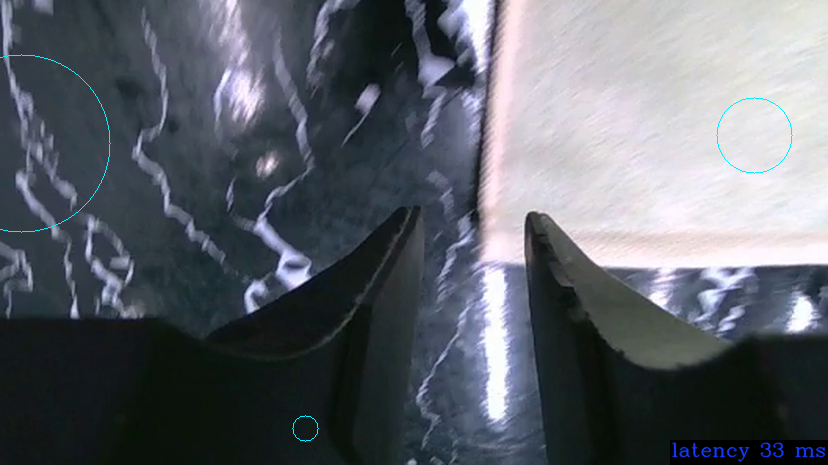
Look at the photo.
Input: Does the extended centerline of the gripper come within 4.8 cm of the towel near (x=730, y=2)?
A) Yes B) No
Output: B
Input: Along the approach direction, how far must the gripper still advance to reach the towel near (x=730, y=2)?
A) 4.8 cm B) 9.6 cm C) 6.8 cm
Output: C
